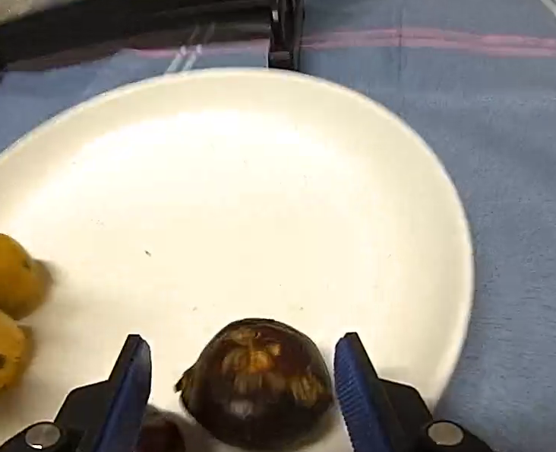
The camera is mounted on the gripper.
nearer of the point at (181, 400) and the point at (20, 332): The point at (181, 400).
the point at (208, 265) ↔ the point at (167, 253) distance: 0.022m.
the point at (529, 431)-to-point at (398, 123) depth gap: 0.069m.
